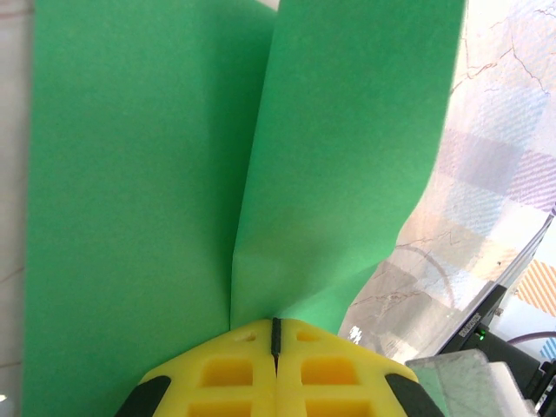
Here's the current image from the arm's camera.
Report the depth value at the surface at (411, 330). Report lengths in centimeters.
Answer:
20.8 cm.
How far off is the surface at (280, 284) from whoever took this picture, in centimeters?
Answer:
8.1 cm.
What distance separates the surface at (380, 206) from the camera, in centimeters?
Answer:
7.5 cm.
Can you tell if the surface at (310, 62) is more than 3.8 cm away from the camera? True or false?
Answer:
True.
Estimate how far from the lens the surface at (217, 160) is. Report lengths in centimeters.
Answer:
6.0 cm.
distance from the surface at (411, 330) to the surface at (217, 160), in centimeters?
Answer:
19.5 cm.
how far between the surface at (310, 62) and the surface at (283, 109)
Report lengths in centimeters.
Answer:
0.9 cm.
